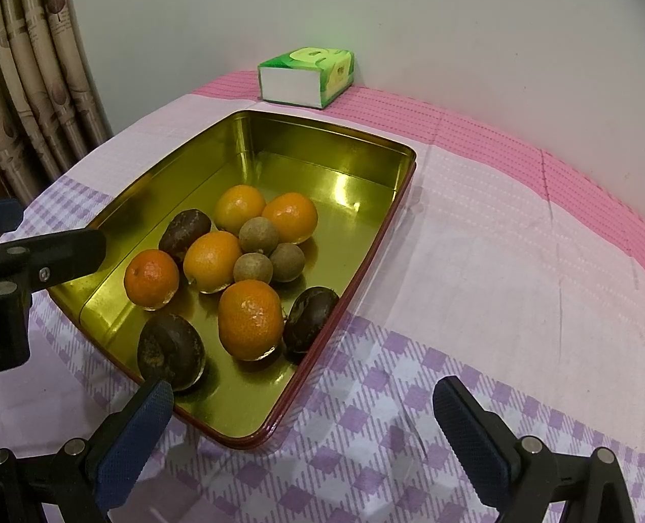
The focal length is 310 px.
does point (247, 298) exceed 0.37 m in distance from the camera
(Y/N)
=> N.
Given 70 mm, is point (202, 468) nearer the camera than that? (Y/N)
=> N.
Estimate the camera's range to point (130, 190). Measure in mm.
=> 193 mm.
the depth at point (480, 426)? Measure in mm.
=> 68 mm.
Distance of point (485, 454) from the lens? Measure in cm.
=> 6.1 cm.
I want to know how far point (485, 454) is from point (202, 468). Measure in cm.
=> 13.5 cm.
